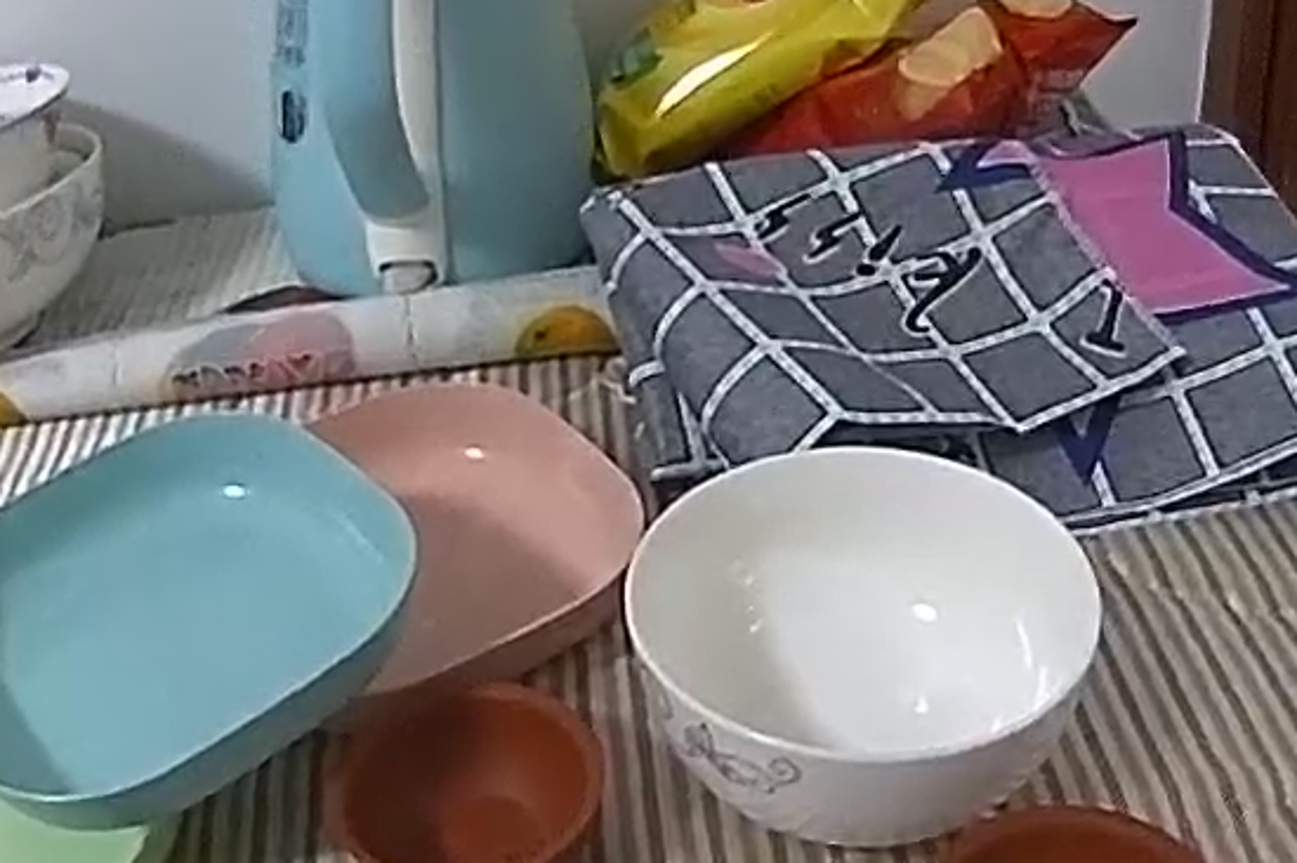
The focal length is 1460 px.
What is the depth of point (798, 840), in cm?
37.8
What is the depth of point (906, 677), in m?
0.41
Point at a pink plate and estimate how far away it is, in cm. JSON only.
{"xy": [531, 531], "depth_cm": 47.9}
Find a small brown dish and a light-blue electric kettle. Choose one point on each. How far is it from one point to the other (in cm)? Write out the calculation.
Small brown dish: at (465, 798), depth ≈ 37.8 cm
Light-blue electric kettle: at (428, 147), depth ≈ 54.0 cm
Gap across the image ≈ 22.7 cm
Depth gap = 54.0 − 37.8 = 16.2 cm
Distance = √(gap across the image² + depth gap²) = √(22.7² + 16.2²) = 27.9 cm
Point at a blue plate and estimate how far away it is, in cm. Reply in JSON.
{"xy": [126, 637], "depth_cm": 38.1}
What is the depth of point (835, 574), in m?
0.41
